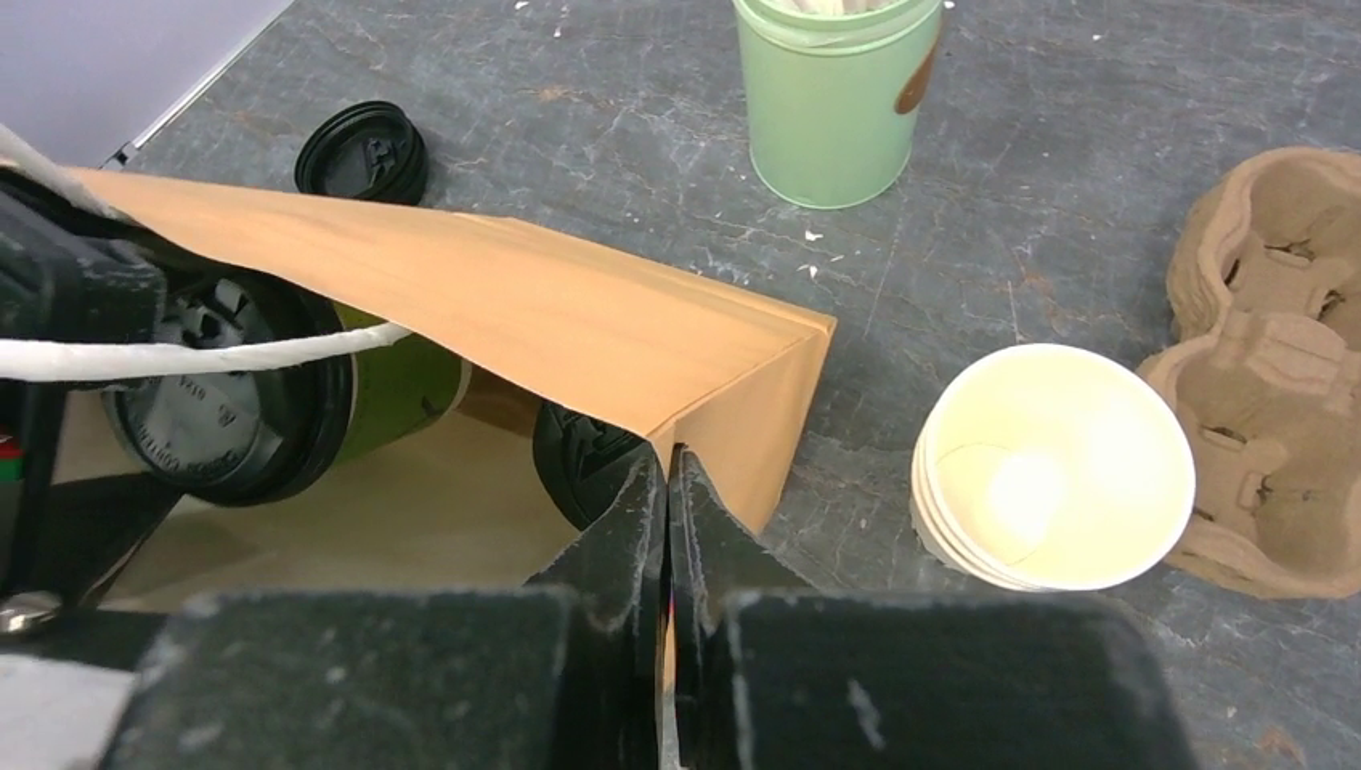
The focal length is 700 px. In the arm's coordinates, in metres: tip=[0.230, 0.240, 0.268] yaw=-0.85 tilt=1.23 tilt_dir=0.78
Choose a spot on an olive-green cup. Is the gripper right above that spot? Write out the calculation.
Olive-green cup: pixel (833, 68)
Spot straight below the gripper: (669, 465)
Error right in the picture ≈ 0.057 m
Error up in the picture ≈ 0.223 m
Picture right, in the arm's axes = (cos(yaw), sin(yaw)) = (cos(-0.85), sin(-0.85)) = (0.660, -0.751)
Picture up, in the arm's axes = (-sin(yaw), cos(yaw)) = (0.751, 0.660)
Move = error right · picture right + error up · picture up = 0.057 · (0.660, -0.751) + 0.223 · (0.751, 0.660) = (0.205, 0.104) m
Target = tip + move = (0.230, 0.240) + (0.205, 0.104) = (0.435, 0.344) m
Length of the move = √(0.205² + 0.104²) = 0.230 m
Lined up (within 0.02 m)? 0.230 ≥ 0.02, so no
